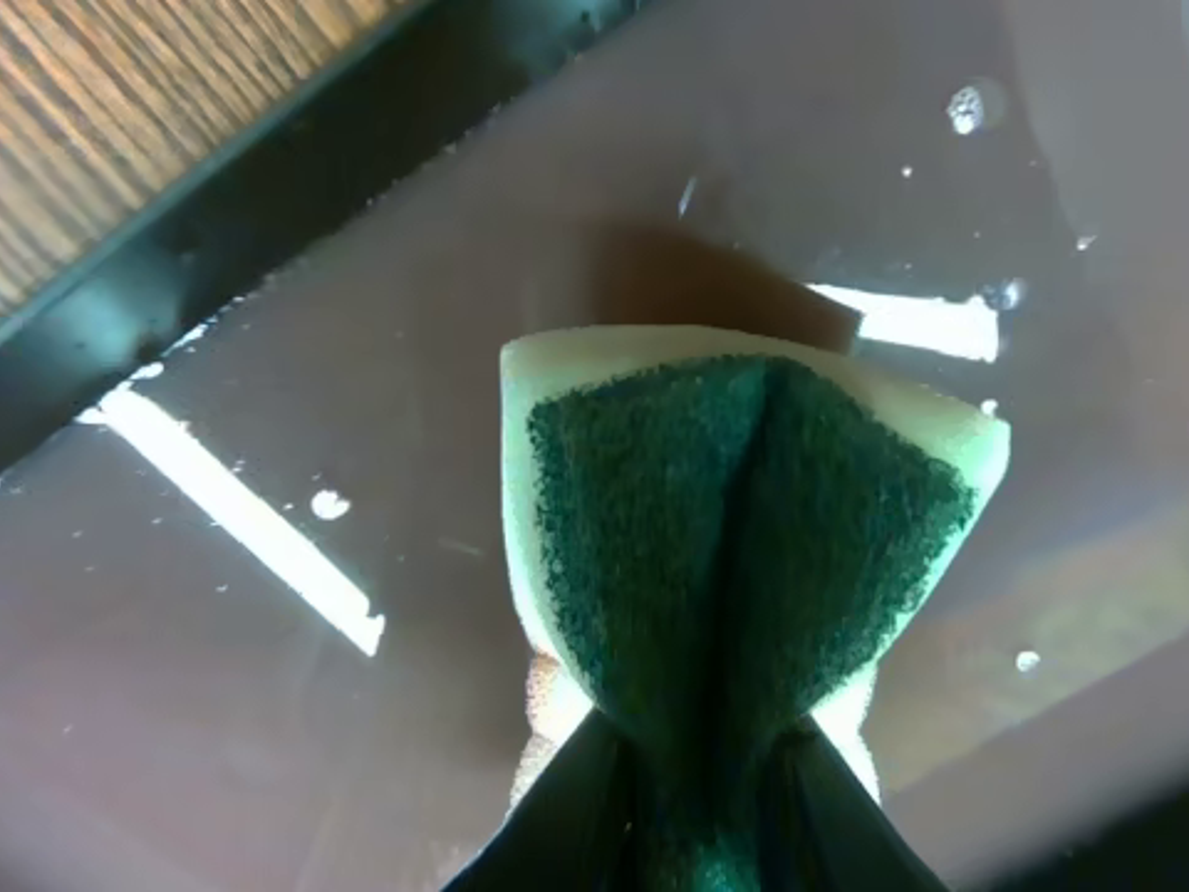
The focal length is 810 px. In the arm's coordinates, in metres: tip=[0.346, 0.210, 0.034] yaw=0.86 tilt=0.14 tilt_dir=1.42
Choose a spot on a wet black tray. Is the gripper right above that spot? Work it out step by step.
Wet black tray: at (1143, 323)
Spot straight below the gripper: (689, 734)
Gap right in the image ≈ 0.071 m
Gap up in the image ≈ 0.040 m
Image right, in the arm's axes = (cos(yaw), sin(yaw)) = (cos(0.86), sin(0.86)) = (0.652, 0.758)
Image up, in the arm's axes = (-sin(yaw), cos(yaw)) = (-0.758, 0.652)
Move = gap right * image right + gap up * image up = 0.071 * (0.652, 0.758) + 0.040 * (-0.758, 0.652) = (0.016, 0.080) m
New position = tip + move = (0.346, 0.210) + (0.016, 0.080) = (0.362, 0.290) m
Distance to move = sqrt(0.016^2 + 0.080^2) = 0.082 m
Lined up (within 0.02 m)? 0.082 >= 0.02, so no
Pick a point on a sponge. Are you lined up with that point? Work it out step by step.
Sponge: at (734, 536)
Spot straight below the gripper: (689, 734)
Gap right in the image ≈ 0.004 m
Gap up in the image ≈ 0.026 m
Image right, in the arm's axes = (cos(yaw), sin(yaw)) = (cos(0.86), sin(0.86)) = (0.652, 0.758)
Image up, in the arm's axes = (-sin(yaw), cos(yaw)) = (-0.758, 0.652)
Move = gap right * image right + gap up * image up = 0.004 * (0.652, 0.758) + 0.026 * (-0.758, 0.652) = (-0.017, 0.020) m
New position = tip + move = (0.346, 0.210) + (-0.017, 0.020) = (0.329, 0.230) m
Distance to move = sqrt((-0.017)^2 + 0.020^2) = 0.026 m
Lined up (within 0.02 m)? 0.026 >= 0.02, so no
